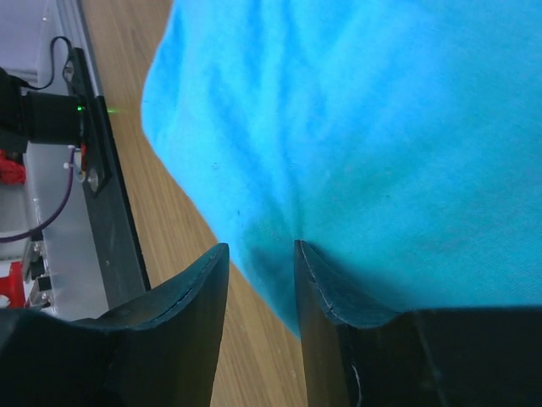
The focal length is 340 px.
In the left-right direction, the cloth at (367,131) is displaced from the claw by 0.040m right.
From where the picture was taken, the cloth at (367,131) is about 0.122m away.
